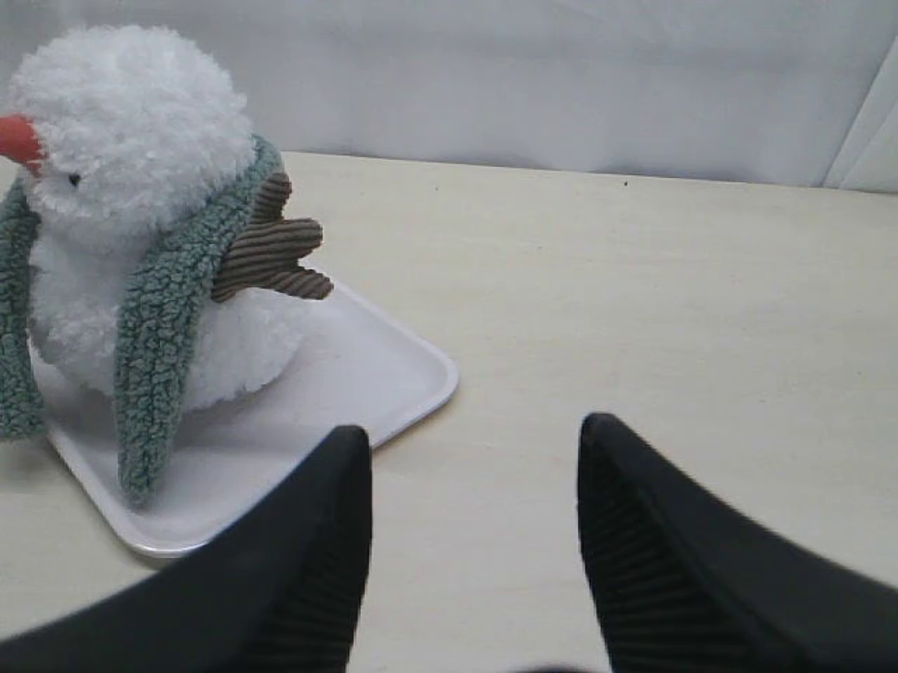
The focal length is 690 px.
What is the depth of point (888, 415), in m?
0.419
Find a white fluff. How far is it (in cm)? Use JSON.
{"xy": [135, 112], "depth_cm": 28.7}
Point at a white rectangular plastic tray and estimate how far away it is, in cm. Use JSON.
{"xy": [362, 372], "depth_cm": 41.9}
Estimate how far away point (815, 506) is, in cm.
35.5
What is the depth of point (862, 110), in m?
0.661
